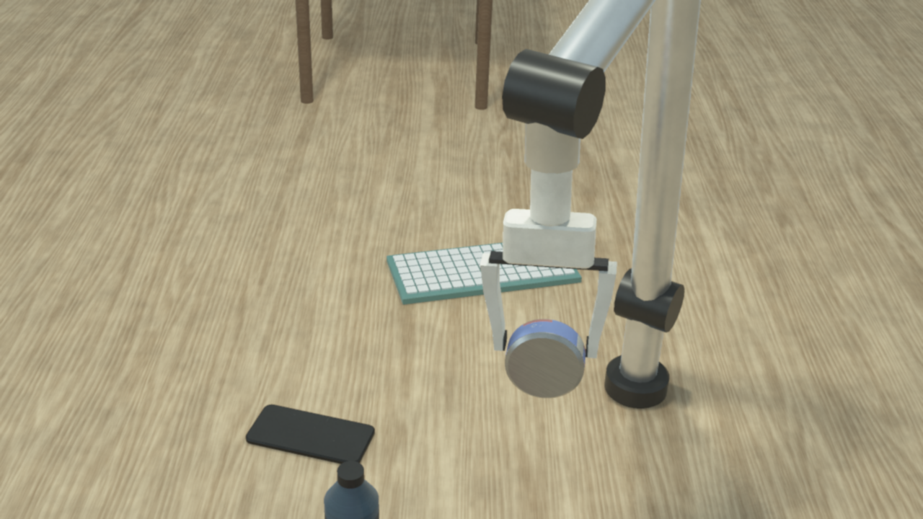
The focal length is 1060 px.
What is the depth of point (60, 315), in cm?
163.5
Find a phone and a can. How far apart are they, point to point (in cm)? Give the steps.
Phone: pixel (310, 435), depth ≈ 141.6 cm
Can: pixel (545, 358), depth ≈ 112.2 cm
Difference in the image plane ≈ 31.7 cm
Depth difference = 141.6 − 112.2 = 29.4 cm
Straight-line distance = √(difference in the image plane² + depth difference²) = √(31.7² + 29.4²) = 43.2 cm
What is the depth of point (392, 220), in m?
1.908
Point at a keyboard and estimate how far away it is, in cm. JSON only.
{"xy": [464, 274], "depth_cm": 173.8}
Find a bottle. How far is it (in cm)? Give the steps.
Position in the image: (351, 495)
Edge pixels: (328, 489), (376, 489)
Apparent size = 376 − 328 = 48 px
Actual size ≈ 5.3 cm
Depth = focal length × actual size ÷ apparent size = 1060 × 5.3 ÷ 48 = 117.0 cm
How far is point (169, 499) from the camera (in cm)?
132.2
